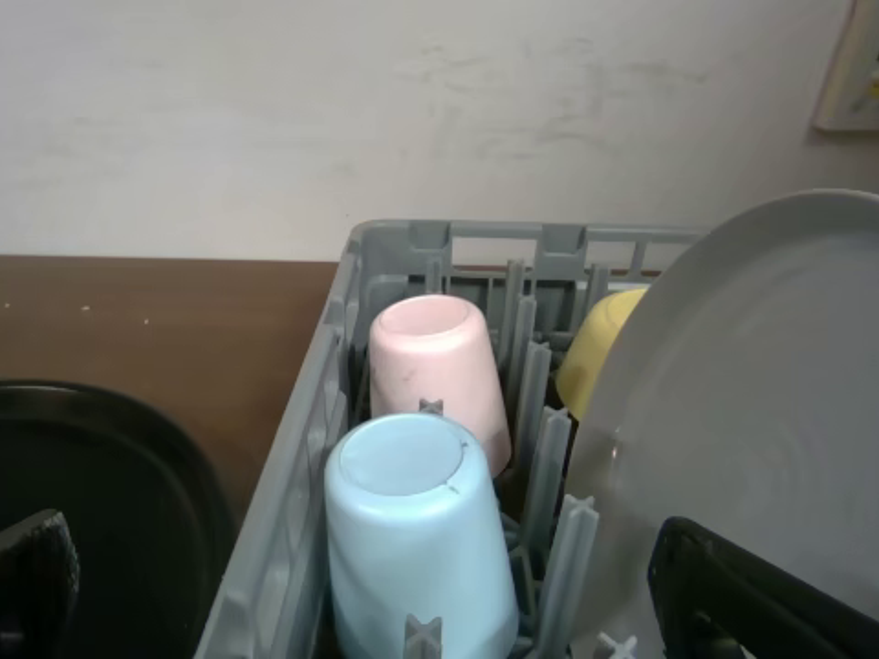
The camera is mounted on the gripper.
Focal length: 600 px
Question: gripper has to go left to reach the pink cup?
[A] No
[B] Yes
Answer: A

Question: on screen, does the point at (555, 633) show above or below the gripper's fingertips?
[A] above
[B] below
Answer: B

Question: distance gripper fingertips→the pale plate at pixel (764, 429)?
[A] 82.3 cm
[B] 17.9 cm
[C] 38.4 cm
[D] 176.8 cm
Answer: B

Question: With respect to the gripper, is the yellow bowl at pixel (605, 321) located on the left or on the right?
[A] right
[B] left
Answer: A

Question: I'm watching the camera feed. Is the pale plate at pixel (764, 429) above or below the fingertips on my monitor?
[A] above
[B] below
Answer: A

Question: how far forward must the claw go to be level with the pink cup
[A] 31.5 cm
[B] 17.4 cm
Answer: B

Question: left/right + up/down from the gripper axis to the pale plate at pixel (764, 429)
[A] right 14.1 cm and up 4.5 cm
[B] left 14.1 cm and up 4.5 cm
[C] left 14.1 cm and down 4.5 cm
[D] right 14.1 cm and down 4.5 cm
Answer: D

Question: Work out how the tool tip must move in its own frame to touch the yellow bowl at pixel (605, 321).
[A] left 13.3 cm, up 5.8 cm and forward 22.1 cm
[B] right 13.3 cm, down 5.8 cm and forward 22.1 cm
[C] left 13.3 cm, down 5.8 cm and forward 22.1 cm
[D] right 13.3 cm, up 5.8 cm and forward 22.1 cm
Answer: B

